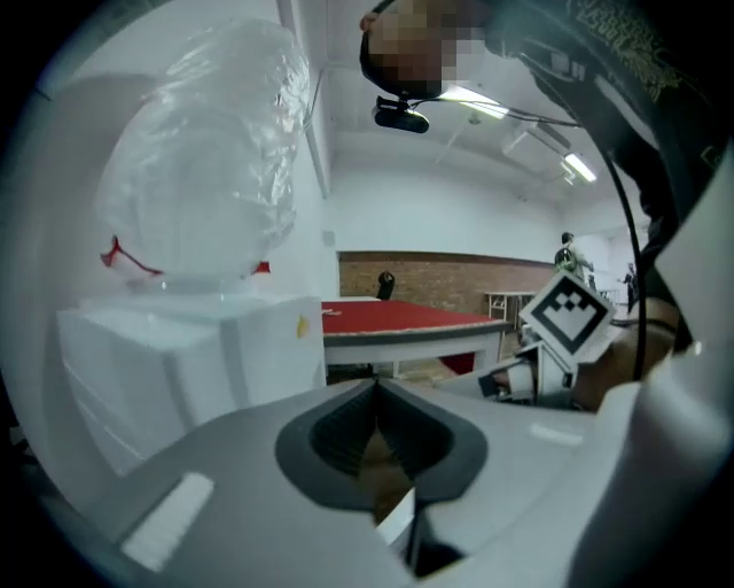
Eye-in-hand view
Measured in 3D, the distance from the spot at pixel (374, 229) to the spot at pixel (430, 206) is 0.9 meters.
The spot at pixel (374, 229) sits 2.2 meters from the camera.
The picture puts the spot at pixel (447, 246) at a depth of 2.3 meters.
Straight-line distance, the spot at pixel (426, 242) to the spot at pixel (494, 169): 2.0 meters.
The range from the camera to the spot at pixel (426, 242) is 2.3 meters.
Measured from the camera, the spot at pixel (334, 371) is 1.6 meters away.
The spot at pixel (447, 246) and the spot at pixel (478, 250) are 0.6 meters apart.
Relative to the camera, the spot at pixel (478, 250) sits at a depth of 2.4 meters.
